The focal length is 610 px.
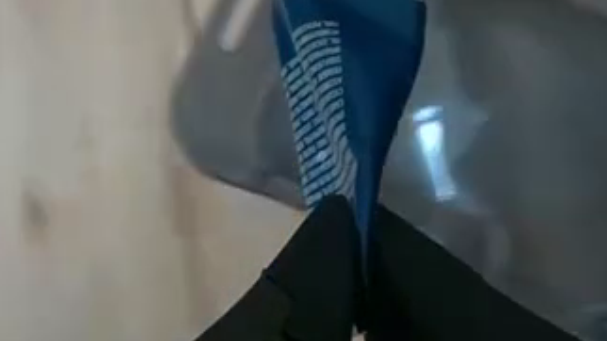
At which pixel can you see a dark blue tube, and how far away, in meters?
[338, 19], 0.109 meters

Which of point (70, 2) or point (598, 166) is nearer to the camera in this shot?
point (598, 166)

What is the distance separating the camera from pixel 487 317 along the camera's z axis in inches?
2.61

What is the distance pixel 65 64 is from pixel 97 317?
0.113m

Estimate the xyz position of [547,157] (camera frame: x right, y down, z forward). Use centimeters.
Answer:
(10.0, -0.6, 25.1)

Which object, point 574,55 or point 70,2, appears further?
point 70,2

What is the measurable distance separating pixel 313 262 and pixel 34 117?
23.0cm

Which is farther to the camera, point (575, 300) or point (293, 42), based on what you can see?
point (575, 300)

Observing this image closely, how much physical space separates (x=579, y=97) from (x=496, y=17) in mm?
47

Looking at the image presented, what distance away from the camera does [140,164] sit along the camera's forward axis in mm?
267

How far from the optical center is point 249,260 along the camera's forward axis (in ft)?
0.857

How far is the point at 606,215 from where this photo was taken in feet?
0.813

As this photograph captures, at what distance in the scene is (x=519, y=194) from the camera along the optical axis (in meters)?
0.251

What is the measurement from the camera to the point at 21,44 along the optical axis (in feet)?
0.904

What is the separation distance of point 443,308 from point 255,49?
8.34 inches

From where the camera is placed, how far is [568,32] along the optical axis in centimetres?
25.3

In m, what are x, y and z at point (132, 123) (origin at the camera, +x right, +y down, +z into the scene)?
(-0.076, -0.021, 0.269)

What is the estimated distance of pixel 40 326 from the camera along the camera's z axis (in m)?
0.267
